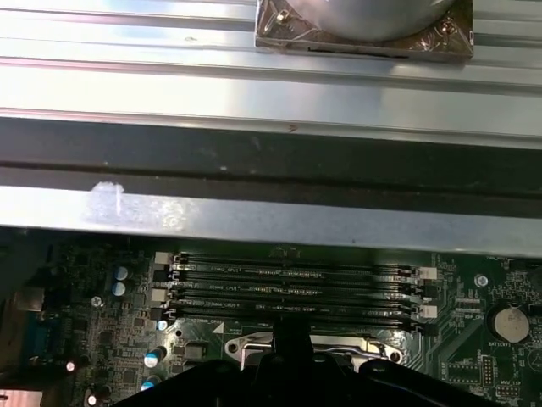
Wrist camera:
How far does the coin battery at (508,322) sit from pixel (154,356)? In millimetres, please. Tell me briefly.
The segment joining pixel (154,356) and the coin battery at (508,322) has a length of 202 millimetres.
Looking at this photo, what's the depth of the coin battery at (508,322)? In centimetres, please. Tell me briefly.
From where the picture was taken, the coin battery at (508,322) is about 19.1 centimetres away.
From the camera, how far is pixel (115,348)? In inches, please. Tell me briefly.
Seen from the camera, pixel (115,348) lies at a depth of 7.6 inches.
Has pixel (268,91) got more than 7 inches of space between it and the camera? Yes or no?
yes
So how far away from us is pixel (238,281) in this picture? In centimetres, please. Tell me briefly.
The estimated depth of pixel (238,281) from the camera is 19.9 centimetres.
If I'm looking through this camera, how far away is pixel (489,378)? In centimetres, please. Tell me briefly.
Pixel (489,378) has a depth from the camera of 19.3 centimetres.
